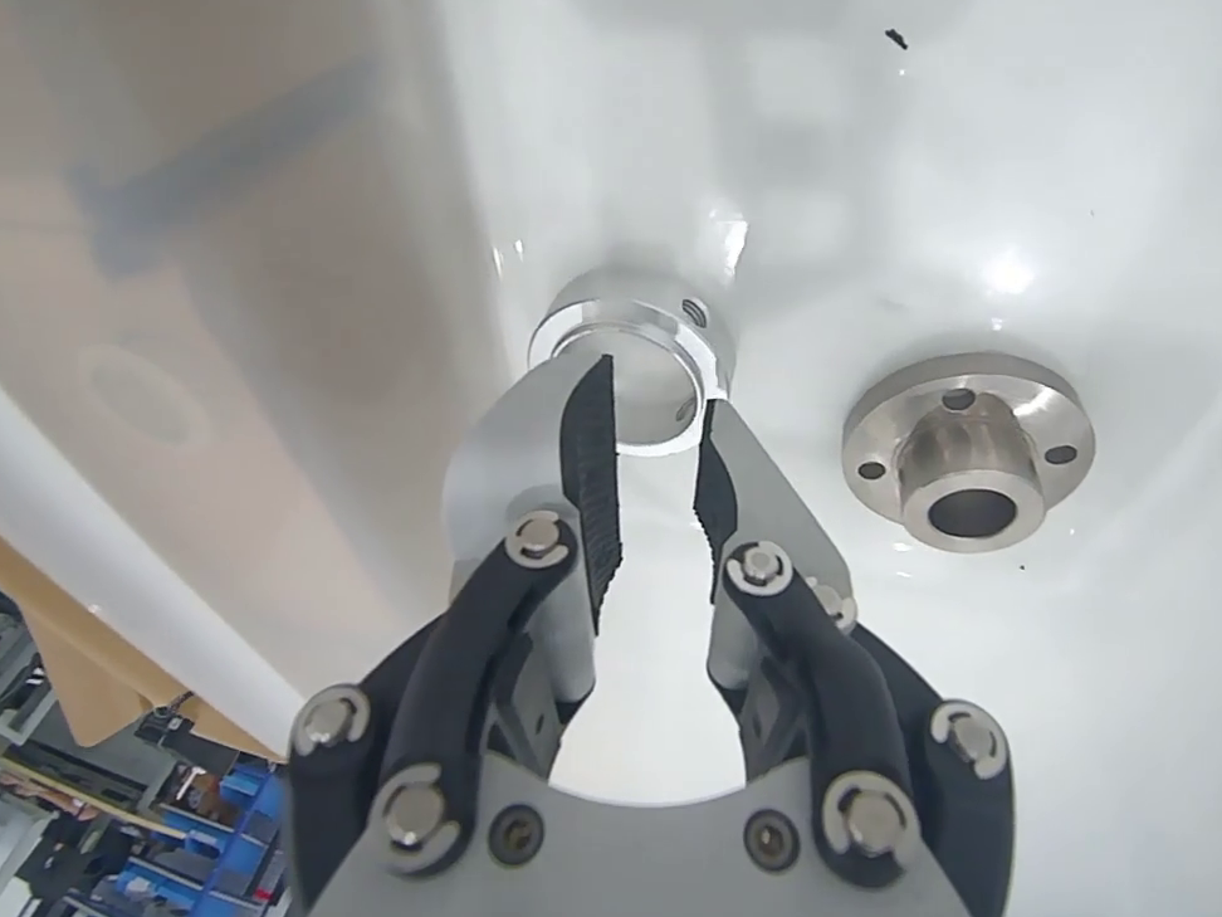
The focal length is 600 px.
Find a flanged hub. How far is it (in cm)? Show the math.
Position in the image: (968, 469)
Edge pixels: (889, 373), (1045, 517)
Apparent size = √((1045 − 889)² + (517 − 373)²) = 212 px
True size ≈ 4.6 cm
Distance from the camera = focal length × true size / apparent size = 600 × 4.6 / 212 = 13.0 cm
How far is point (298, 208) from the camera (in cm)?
9.8
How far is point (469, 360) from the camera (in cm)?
16.0
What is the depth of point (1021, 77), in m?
0.097
